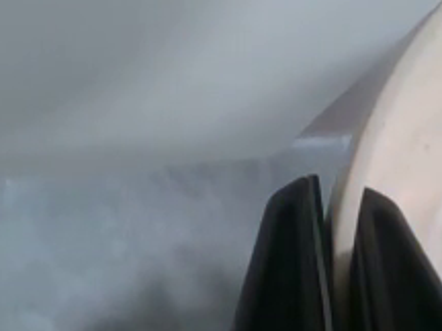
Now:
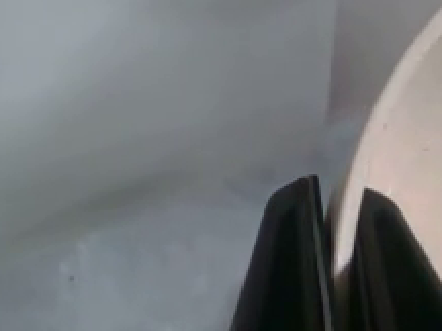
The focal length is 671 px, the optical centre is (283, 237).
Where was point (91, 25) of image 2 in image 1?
[222, 25]
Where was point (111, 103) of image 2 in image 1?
[173, 80]
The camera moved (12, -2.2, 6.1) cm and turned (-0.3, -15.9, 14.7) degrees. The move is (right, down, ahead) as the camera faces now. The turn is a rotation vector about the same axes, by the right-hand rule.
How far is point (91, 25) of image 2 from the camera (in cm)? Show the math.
Same point in image 1: (222, 25)
Lens distortion: small
With the camera's turn undone = (222, 25) rotated by (0.3, 15.9, -14.7) degrees = (355, 19)
Parallax in x = 355 − 91 = 264 px
Pixels from centre = 355 − 283 = 72 px
Depth = (focal length × move right − pixels from centre × move ahead) ÷ parallax = (671 × 12 − 72 × 6.1) ÷ 264 = (8052 − 439.2) ÷ 264 = 7612.8 ÷ 264 = 28.8 cm
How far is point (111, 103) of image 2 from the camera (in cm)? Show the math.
Same point in image 1: (173, 80)
Lens distortion: small
With the camera's turn undone = (173, 80) rotated by (0.3, 15.9, -14.7) degrees = (322, 88)
Parallax in x = 322 − 111 = 211 px
Pixels from centre = 322 − 283 = 39 px
Depth = (focal length × move right − pixels from centre × move ahead) ÷ parallax = (671 × 12 − 39 × 6.1) ÷ 211 = (8052 − 237.9) ÷ 211 = 7814.1 ÷ 211 = 37.0 cm
